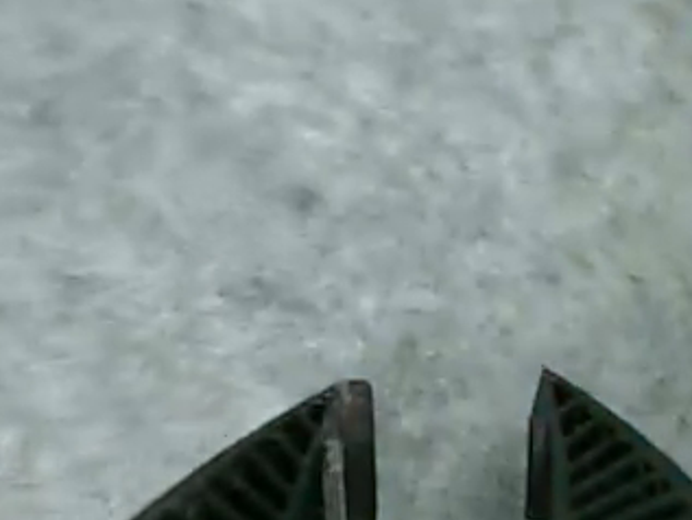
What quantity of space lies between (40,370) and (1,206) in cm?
2.2

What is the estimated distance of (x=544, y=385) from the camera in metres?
0.12

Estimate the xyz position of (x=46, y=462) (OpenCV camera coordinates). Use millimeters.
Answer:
(-40, 27, 136)

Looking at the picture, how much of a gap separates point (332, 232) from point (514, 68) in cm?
3.4

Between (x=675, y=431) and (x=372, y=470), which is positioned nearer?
(x=372, y=470)

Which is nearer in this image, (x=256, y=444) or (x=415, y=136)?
(x=256, y=444)

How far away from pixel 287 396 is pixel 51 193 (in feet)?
0.14

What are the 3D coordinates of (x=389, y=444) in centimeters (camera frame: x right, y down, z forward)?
(0.6, 2.6, 14.2)

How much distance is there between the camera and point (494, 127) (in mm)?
136

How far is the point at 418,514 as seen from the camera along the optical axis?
144 mm

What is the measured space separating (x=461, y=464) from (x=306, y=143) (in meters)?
0.05

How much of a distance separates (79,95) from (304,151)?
0.096ft

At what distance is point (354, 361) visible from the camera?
0.14 m

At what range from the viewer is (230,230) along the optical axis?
0.438ft

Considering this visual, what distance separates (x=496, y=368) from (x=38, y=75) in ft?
0.24

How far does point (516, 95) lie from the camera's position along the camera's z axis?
0.14 meters

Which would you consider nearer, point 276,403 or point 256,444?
point 256,444

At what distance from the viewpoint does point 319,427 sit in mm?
119

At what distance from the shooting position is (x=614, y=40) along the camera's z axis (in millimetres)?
137

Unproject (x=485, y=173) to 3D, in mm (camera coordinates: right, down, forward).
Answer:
(19, -12, 137)

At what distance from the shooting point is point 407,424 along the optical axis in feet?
0.46
